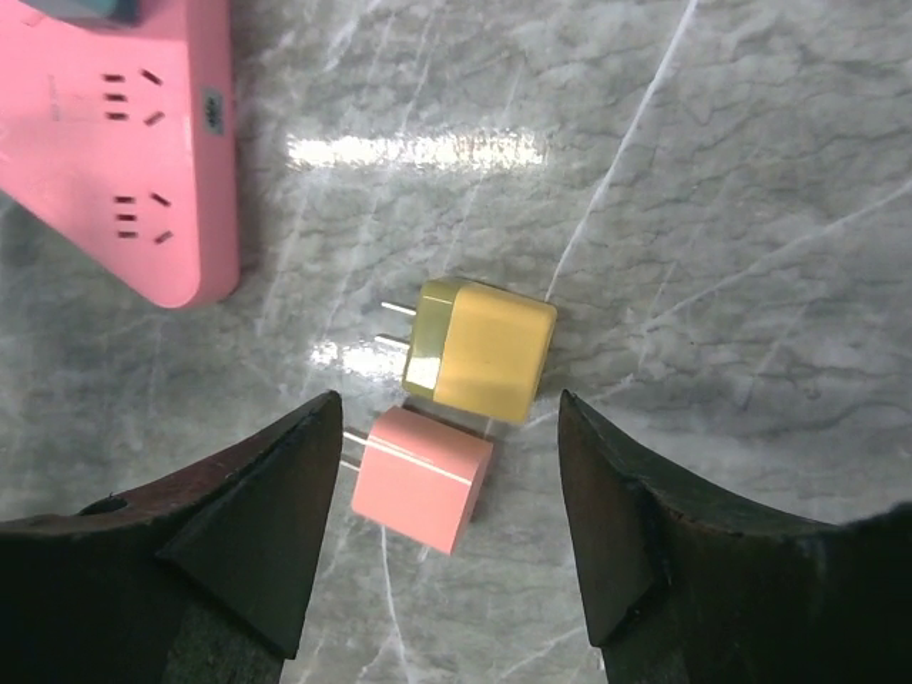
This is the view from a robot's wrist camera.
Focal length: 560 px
Judging by the photo, are the gripper fingertips left of the pink socket block near (422, 466) or right of it?

right

Vertical direction only, in the image: which way is the pink socket block near (422, 466) from the plug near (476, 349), up or down?

down

Assess: does a 0.6 inches forward motion of the gripper leave the fingertips short of the plug?

Yes.

